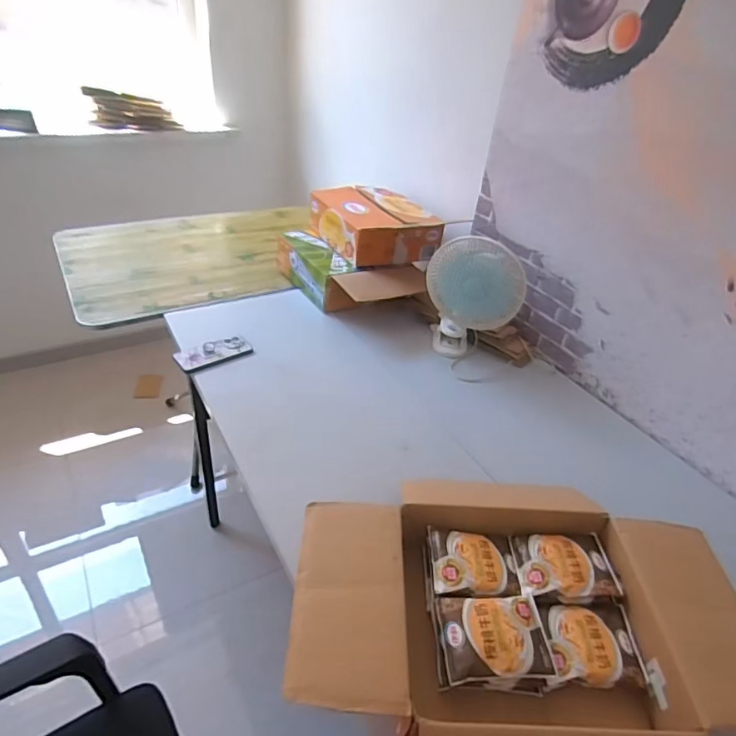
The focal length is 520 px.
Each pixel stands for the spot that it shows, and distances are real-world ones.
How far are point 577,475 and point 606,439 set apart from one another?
0.332ft

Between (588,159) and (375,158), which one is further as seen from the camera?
(375,158)

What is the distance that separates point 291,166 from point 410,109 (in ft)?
3.146

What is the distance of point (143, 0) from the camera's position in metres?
1.907

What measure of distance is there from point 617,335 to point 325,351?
644 millimetres

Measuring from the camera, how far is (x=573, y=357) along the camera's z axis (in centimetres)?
122.4

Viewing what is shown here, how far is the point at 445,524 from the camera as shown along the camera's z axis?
0.756m

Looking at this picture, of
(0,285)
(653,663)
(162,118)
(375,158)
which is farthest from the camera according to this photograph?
(0,285)

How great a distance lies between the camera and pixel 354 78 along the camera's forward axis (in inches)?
62.33

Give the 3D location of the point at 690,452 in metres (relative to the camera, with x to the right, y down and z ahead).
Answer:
(0.640, 0.168, 1.028)

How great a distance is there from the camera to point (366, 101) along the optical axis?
157.1 centimetres

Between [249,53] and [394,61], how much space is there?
76.5cm

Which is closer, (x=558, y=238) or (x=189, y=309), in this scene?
(x=558, y=238)

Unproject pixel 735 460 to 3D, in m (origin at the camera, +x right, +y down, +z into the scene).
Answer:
(0.679, 0.171, 0.957)

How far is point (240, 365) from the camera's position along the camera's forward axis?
1146mm

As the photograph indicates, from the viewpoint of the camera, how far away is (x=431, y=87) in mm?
1377

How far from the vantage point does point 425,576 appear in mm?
748

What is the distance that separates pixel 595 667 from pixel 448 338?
784mm

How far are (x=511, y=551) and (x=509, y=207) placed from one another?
0.850 m

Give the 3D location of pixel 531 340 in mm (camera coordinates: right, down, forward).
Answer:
(412, -68, 1304)

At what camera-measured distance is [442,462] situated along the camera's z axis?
37.92 inches

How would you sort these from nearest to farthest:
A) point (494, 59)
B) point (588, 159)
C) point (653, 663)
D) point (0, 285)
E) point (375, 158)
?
1. point (653, 663)
2. point (588, 159)
3. point (494, 59)
4. point (375, 158)
5. point (0, 285)

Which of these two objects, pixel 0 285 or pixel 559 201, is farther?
pixel 0 285
